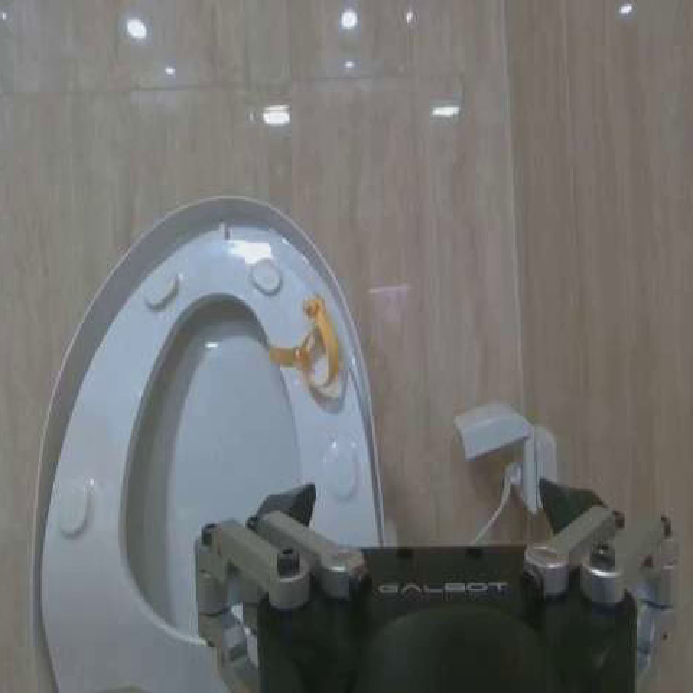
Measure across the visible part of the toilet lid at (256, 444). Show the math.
Physical span ≈ 36.5 cm
Edges: (42, 446), (373, 443)
Span in pixels = √((373 − 42)² + (446 − 443)²) = 331 px
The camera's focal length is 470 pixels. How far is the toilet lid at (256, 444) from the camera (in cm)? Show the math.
Depth = focal length × physical span ÷ span in pixels = 470 × 36.5 ÷ 331 = 51.8 cm
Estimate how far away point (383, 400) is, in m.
0.871
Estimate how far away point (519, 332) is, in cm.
88.6
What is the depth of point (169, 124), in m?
0.815
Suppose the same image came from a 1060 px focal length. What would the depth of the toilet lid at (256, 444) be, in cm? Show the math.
Depth = focal length × physical span ÷ span in pixels = 1060 × 36.5 ÷ 331 = 116.9 cm
